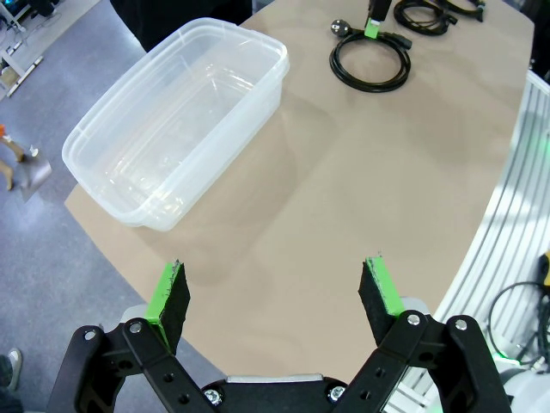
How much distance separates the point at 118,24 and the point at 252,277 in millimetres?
2720

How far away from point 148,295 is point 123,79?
0.331 metres

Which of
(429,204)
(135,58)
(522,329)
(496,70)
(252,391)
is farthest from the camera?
(135,58)

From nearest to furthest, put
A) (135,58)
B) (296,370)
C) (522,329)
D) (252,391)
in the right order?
(252,391) → (296,370) → (522,329) → (135,58)

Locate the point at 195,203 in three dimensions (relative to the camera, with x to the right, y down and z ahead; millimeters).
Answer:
(-118, -12, 454)

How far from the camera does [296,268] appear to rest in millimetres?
412

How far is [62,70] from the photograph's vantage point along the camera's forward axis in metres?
1.975

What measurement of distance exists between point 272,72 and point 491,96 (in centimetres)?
44.8

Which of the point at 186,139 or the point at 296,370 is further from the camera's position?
the point at 186,139

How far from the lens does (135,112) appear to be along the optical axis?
18.54 inches

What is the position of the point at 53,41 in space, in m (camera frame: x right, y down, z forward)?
(-2.203, -1.690, 2.198)

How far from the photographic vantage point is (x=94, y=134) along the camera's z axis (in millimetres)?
422

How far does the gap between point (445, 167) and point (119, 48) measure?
239.8cm

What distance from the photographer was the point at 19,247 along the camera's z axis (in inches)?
57.65

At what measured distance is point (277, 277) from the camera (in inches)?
16.15

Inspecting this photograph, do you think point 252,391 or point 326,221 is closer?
point 252,391

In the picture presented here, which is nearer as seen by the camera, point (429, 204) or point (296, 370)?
point (296, 370)

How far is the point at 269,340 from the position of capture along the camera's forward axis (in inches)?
15.07

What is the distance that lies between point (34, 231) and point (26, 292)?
1.230ft

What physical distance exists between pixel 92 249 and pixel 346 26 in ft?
4.945

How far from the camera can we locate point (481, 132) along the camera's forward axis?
46.1 centimetres

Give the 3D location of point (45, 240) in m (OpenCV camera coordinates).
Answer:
(-1.329, 0.168, 1.461)

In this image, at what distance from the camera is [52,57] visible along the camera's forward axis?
2.087 meters
